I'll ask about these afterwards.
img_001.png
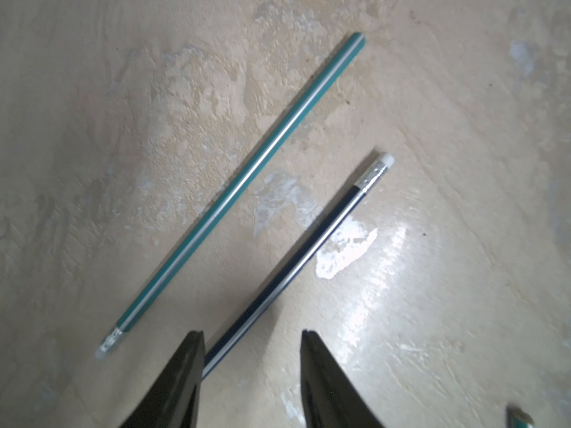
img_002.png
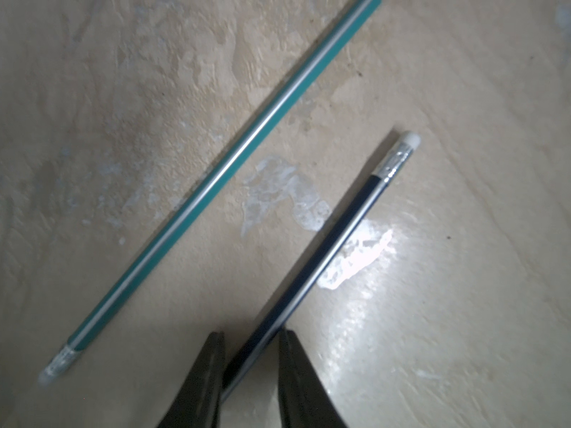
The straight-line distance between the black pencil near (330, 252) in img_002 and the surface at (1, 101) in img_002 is 12.1 cm.
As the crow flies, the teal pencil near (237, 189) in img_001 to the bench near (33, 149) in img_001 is 9.6 cm.
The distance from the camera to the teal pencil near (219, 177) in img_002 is 8.0 cm.
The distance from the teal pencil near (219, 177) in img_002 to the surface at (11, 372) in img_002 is 9.8 cm.
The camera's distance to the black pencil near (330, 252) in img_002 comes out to 8.5 cm.
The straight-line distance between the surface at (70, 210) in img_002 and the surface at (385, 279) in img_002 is 11.2 cm.
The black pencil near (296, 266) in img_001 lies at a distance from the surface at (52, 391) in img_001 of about 13.1 cm.
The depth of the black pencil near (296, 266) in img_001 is 10.9 cm.
